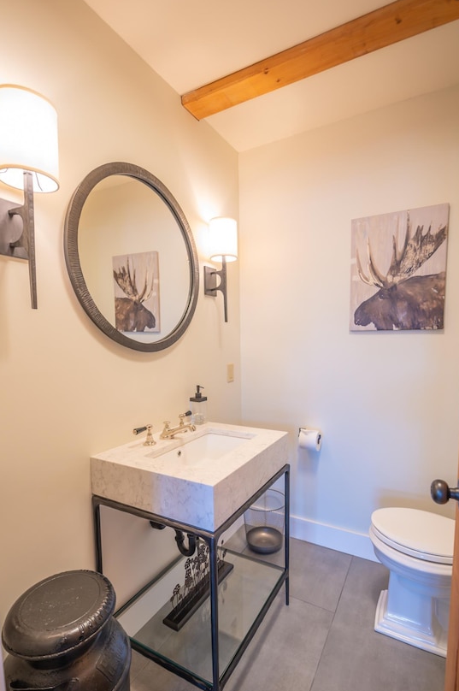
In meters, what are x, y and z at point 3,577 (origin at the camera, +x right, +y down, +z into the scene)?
(-0.69, 0.72, 0.98)

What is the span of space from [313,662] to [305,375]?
4.55 ft

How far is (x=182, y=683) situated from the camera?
1.23 meters

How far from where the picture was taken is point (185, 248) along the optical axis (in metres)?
1.76

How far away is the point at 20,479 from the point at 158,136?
156cm

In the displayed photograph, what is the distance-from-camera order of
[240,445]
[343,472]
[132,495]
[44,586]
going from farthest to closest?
[343,472]
[240,445]
[132,495]
[44,586]

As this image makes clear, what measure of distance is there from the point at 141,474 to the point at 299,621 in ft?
3.71

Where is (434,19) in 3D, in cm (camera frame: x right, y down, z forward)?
(78, -123, 127)

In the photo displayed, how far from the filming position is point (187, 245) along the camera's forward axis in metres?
1.76

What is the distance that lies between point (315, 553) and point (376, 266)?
1781mm

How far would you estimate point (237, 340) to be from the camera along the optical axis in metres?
2.24

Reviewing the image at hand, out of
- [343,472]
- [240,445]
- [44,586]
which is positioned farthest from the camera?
[343,472]

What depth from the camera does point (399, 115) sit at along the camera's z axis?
1.76 m

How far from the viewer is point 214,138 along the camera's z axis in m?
1.99

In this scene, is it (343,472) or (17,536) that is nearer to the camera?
(17,536)

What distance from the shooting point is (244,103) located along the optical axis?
180 centimetres

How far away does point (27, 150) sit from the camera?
92cm

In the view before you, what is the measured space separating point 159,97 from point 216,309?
3.48 feet

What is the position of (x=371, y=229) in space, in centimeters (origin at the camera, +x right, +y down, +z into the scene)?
(80, -64, 181)

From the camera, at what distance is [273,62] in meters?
1.52

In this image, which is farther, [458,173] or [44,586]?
[458,173]

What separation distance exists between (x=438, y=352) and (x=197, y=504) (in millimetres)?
1449

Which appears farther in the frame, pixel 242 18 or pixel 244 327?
pixel 244 327
